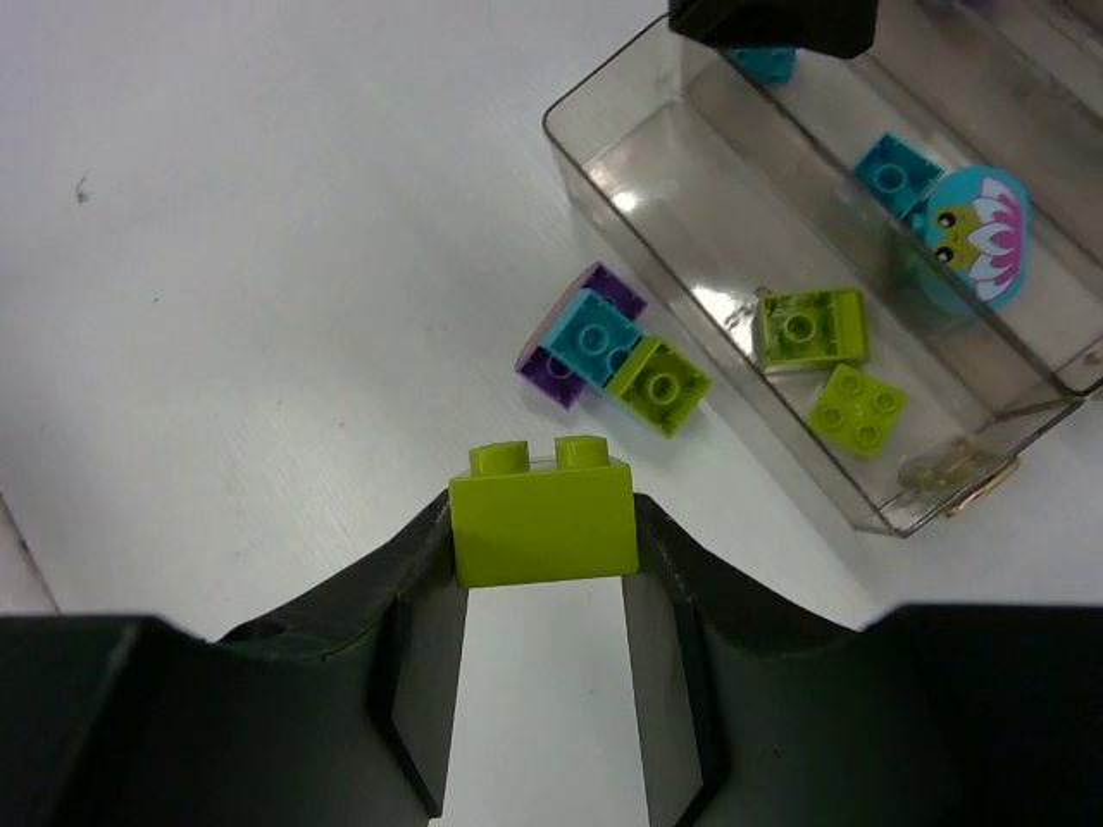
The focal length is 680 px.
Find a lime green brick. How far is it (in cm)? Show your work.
Position in the image: (538, 521)
Opposite edges: (451, 518), (633, 502)
Apparent size = sqrt((633 - 451)**2 + (518 - 502)**2) = 183 px
Actual size ~ 3.2 cm
Depth = focal length * actual size / apparent size = 680 * 3.2 / 183 = 11.9 cm
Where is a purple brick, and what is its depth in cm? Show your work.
Position in the image: (542, 369)
Opposite edges: (529, 359), (577, 397)
Apparent size = sqrt((577 - 529)**2 + (397 - 359)**2) = 61 px
Actual size ~ 2.9 cm
Depth = focal length * actual size / apparent size = 680 * 2.9 / 61 = 32.3 cm
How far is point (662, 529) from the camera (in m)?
0.115
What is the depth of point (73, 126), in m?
0.421
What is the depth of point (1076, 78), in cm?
31.1
